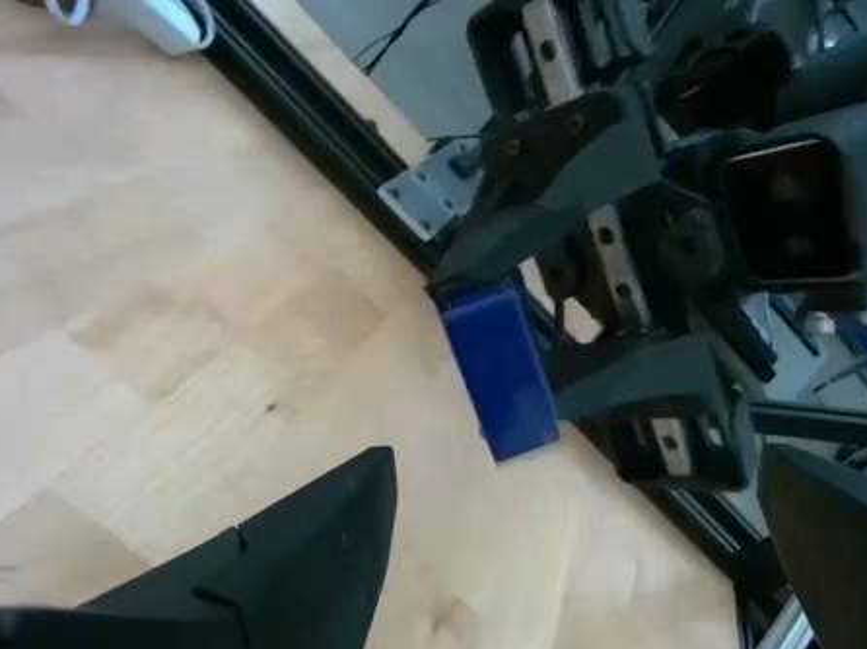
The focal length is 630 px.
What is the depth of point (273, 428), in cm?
29.6
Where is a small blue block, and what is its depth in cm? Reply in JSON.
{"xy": [485, 313], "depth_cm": 13.1}
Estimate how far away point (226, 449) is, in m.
0.27
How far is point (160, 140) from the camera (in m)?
0.35
